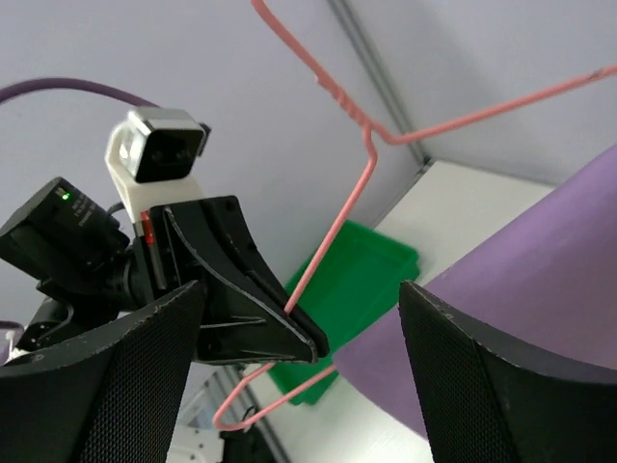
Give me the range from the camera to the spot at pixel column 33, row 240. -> That's 24.7 centimeters.
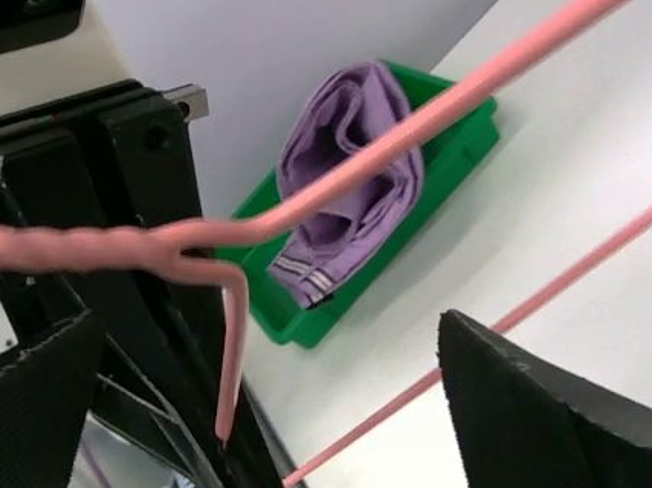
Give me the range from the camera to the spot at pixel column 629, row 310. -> That's 53.0 centimeters.
